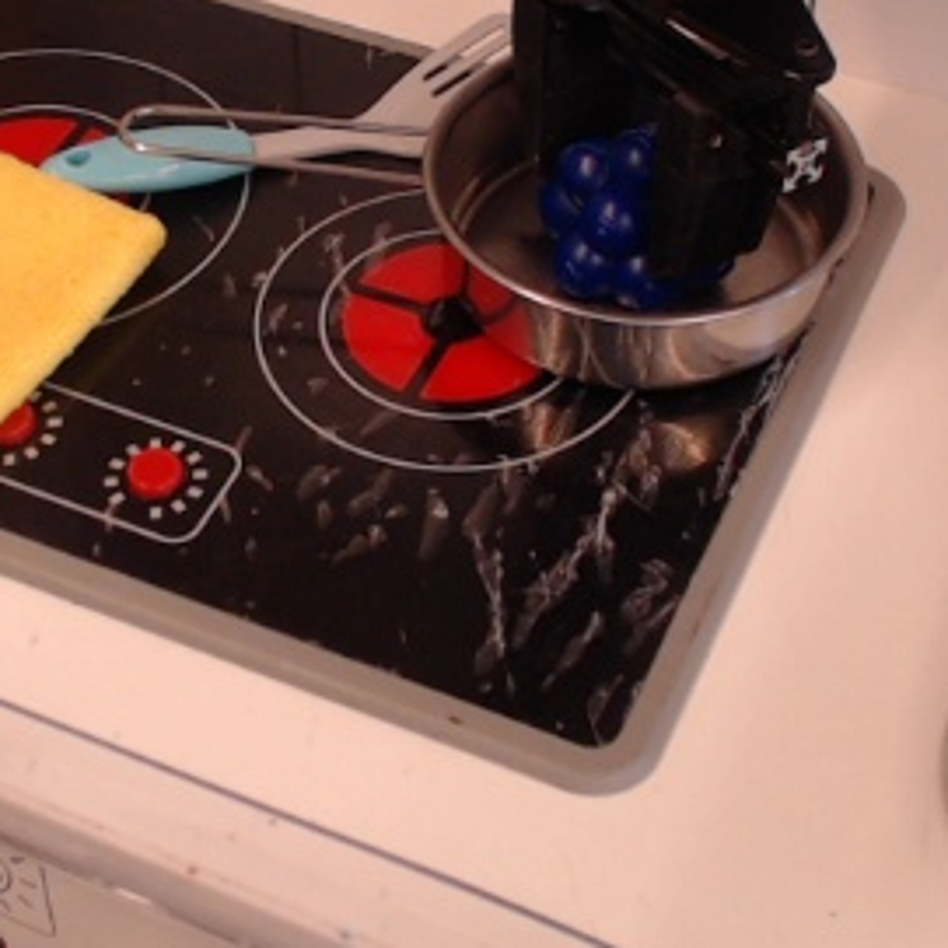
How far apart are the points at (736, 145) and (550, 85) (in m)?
0.062
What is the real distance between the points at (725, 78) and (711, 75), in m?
0.013
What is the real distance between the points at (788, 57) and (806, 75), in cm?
0.7
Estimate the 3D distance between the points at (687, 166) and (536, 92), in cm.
5.7
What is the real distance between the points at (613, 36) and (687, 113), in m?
0.040
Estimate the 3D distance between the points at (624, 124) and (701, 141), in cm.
7.4
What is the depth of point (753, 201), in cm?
46.4
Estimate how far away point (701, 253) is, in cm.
46.7
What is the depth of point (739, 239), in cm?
47.1
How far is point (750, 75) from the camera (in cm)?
43.3
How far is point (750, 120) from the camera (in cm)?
43.3
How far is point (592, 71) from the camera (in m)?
0.490
